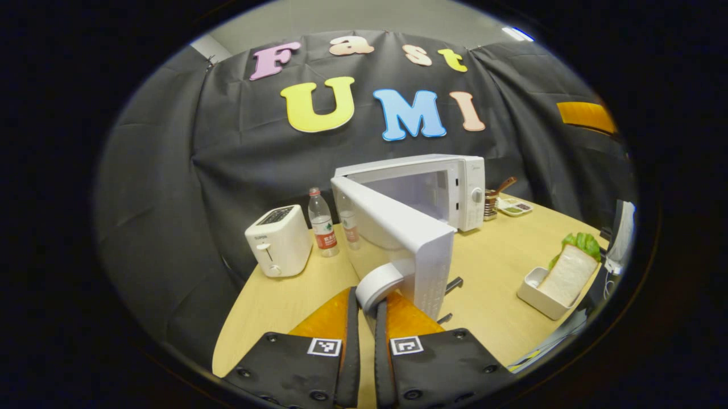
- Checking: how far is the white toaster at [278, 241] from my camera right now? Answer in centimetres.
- 43.1 centimetres, roughly.
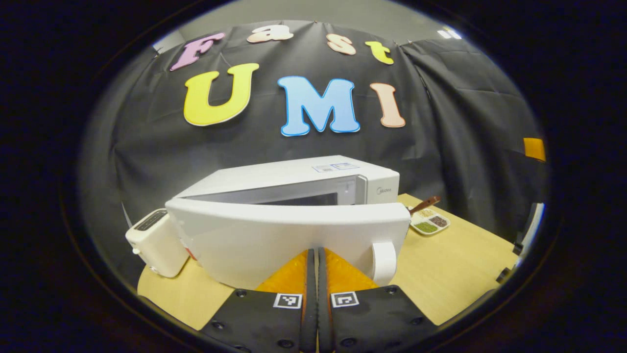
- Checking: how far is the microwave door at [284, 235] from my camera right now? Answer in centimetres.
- 14.1 centimetres, roughly.
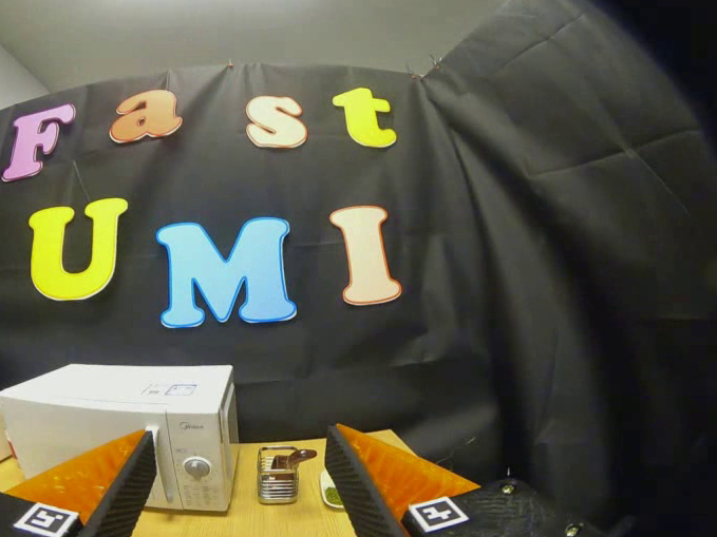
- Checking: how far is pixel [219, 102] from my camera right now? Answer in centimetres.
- 88.9 centimetres, roughly.
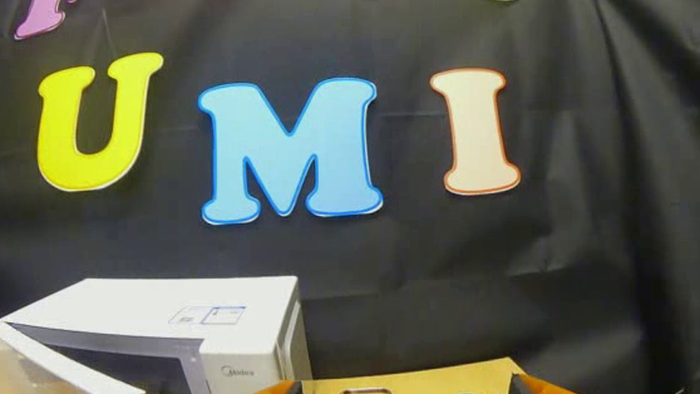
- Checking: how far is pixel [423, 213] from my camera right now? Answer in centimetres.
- 77.5 centimetres, roughly.
